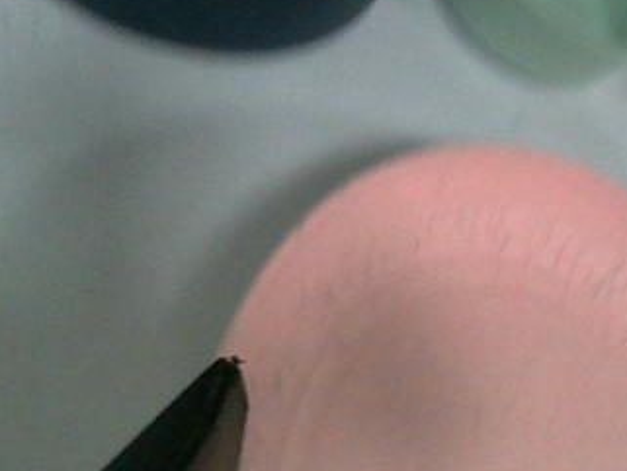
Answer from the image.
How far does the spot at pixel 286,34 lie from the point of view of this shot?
10.2 inches

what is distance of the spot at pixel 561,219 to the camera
10.3 inches

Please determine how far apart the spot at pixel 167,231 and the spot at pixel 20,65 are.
2.6 inches

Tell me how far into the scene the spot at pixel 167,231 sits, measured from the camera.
9.0 inches

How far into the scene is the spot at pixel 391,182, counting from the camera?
8.8 inches

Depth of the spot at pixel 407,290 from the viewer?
9.3 inches

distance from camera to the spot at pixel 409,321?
9.3 inches

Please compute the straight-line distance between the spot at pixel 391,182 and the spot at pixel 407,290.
1.4 inches

